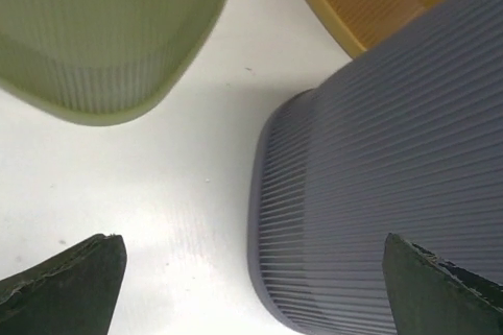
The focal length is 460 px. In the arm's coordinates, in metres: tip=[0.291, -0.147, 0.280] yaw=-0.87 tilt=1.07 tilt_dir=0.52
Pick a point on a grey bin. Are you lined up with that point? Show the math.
Grey bin: pixel (490, 141)
Where the gripper would land if lowered vertically: (158, 270)
Gap right in the picture ≈ 0.108 m
Gap up in the picture ≈ 0.052 m
Picture right, in the arm's axes = (cos(yaw), sin(yaw)) = (cos(-0.87), sin(-0.87)) = (0.645, -0.764)
Picture up, in the arm's axes = (-sin(yaw), cos(yaw)) = (0.764, 0.645)
Move = gap right × picture right + gap up × picture up = 0.108 × (0.645, -0.764) + 0.052 × (0.764, 0.645) = (0.109, -0.049) m
Target = tip + move = (0.291, -0.147) + (0.109, -0.049) = (0.400, -0.196) m
Distance to move = √(0.109² + (-0.049)²) = 0.120 m
Lined up (within 0.02 m)? 0.120 ≥ 0.02, so no
